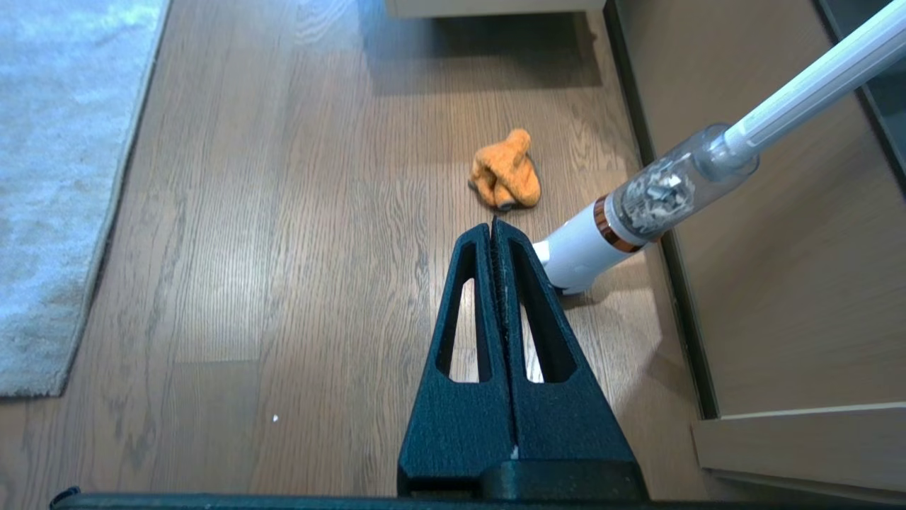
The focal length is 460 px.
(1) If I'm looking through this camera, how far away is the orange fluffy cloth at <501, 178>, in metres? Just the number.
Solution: 0.720
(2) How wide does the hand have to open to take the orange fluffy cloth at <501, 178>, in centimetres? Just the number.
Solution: 10.7
